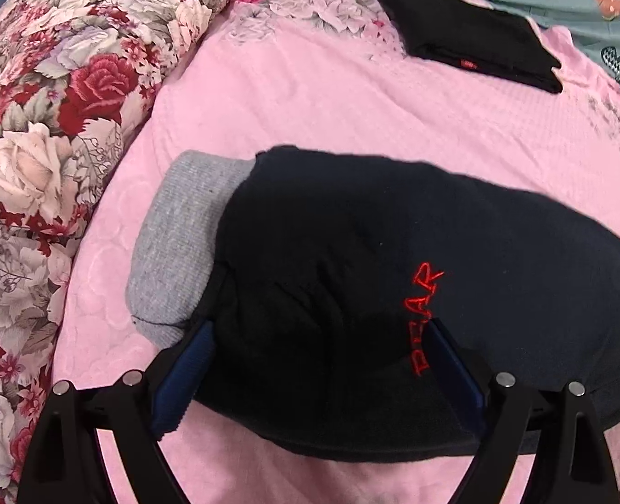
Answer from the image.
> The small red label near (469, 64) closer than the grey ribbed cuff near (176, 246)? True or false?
false
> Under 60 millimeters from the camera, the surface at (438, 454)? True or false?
false
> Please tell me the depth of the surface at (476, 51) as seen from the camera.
approx. 214 millimeters
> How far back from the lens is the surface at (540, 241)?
approx. 130 millimeters
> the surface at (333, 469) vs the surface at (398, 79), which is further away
the surface at (398, 79)
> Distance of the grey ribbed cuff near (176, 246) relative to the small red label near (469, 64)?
approx. 330 millimeters
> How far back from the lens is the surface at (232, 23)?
approx. 255 millimeters
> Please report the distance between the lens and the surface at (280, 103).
approx. 208 millimeters
